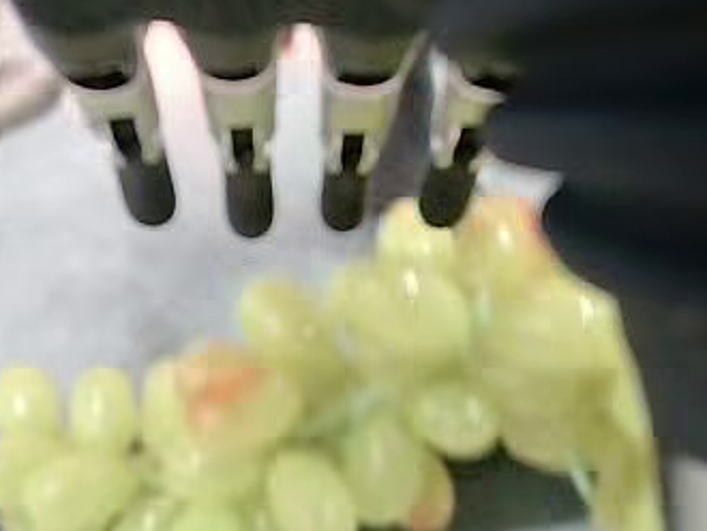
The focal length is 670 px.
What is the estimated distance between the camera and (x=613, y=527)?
137 mm

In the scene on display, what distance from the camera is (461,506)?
19.7 cm

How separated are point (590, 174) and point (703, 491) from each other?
0.114 feet

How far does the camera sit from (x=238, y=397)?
14.4 cm

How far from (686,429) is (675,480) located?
1.0cm

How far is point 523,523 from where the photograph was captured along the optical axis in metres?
0.196

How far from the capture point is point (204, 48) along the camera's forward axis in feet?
0.347

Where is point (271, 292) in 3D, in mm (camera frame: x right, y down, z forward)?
(-20, 6, 156)

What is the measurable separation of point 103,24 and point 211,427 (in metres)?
0.088

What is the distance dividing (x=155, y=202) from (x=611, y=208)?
3.93 inches

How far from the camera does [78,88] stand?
0.368 feet

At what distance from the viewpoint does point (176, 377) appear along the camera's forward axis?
6.04 inches

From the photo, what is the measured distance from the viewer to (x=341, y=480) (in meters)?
0.143

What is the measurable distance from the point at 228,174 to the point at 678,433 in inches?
3.95

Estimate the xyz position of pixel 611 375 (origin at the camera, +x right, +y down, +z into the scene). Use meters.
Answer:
(0.050, 0.022, 0.134)

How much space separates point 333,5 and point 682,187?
4.5cm

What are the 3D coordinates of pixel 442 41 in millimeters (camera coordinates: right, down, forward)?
(8, -21, 68)

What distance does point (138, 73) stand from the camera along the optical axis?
0.114 m
